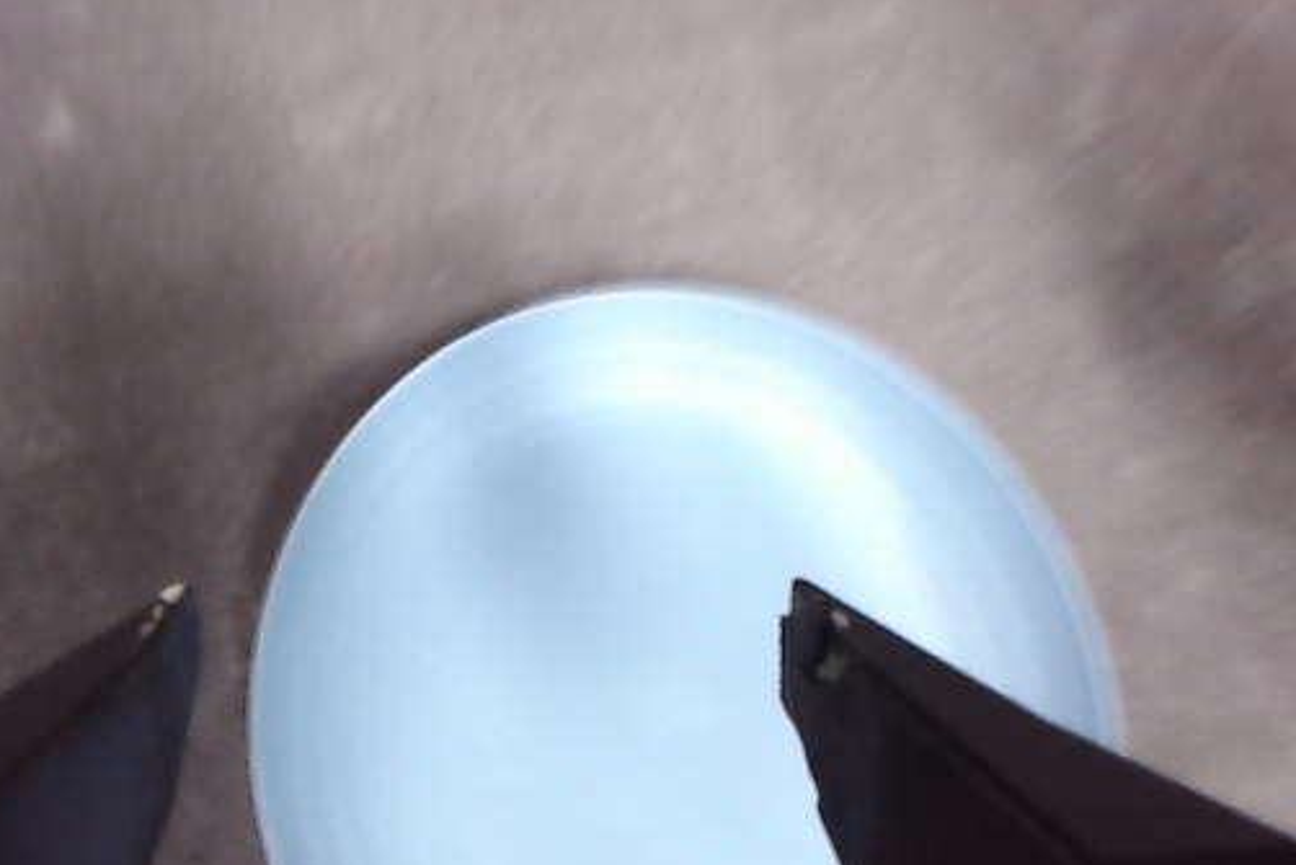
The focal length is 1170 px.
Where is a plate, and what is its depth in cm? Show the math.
Location: (533, 786)
Edges: (256, 645), (1103, 645)
Size in pixels = 1103 - 256 = 847 px
True size: about 20.1 cm
Depth = focal length * true size / size in pixels = 1170 * 20.1 / 847 = 27.8 cm
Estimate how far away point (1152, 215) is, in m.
0.362
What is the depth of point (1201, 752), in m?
0.302
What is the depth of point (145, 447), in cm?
29.3
